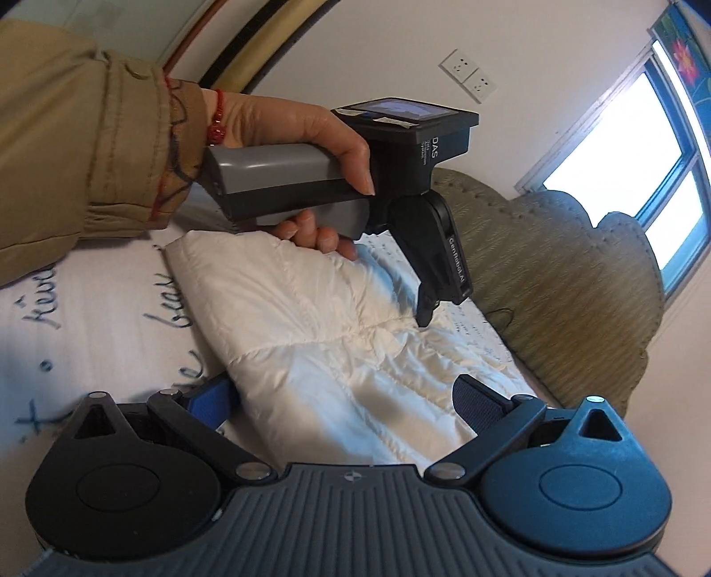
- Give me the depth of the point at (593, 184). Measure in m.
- 0.962 m
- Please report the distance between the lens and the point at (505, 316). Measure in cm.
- 110.2 cm
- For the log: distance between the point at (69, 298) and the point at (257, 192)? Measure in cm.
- 11.4 cm
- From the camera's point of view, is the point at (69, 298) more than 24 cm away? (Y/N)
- N
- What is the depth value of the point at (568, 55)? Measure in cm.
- 71.4 cm
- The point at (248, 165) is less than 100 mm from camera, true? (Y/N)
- N
